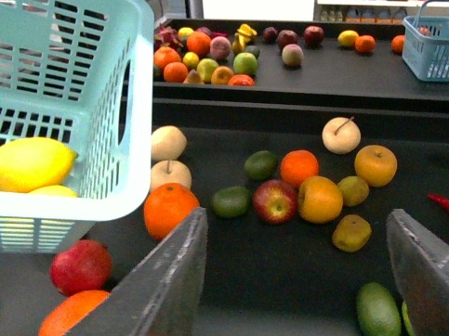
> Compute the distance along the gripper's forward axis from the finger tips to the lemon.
~27.4 cm.
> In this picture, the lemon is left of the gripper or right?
Left.
